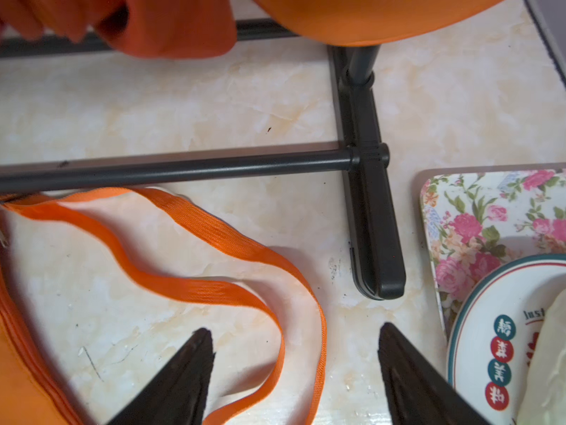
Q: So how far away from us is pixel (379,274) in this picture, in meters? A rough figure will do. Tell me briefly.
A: In this image, the depth of pixel (379,274) is roughly 0.19 meters.
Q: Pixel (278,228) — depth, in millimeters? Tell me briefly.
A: The range from the camera to pixel (278,228) is 240 millimeters.
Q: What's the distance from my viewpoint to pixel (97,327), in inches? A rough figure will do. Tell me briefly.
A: The depth of pixel (97,327) is 9 inches.
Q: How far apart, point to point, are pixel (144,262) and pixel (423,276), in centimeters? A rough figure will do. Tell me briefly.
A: Measured point to point, pixel (144,262) and pixel (423,276) are 27 centimeters apart.
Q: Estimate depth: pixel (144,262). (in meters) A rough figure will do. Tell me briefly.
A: From the viewpoint of this photo, pixel (144,262) is 0.24 meters away.
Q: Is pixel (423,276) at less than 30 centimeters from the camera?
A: Yes
